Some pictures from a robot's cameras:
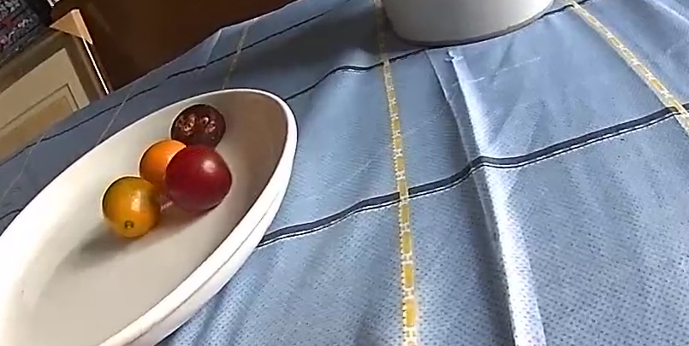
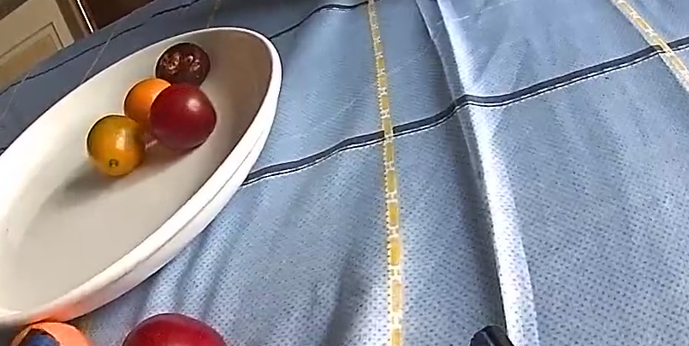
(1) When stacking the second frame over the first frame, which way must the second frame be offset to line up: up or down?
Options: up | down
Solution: down
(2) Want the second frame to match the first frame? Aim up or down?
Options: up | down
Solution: up
